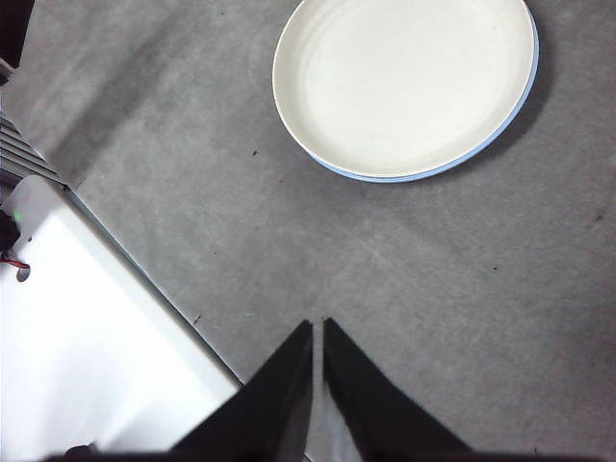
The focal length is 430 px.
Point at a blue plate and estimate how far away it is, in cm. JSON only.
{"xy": [524, 90], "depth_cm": 30.3}
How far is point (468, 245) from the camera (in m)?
0.312
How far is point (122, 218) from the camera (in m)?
0.436
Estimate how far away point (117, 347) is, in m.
0.390
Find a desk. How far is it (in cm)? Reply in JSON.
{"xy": [404, 280], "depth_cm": 32.2}
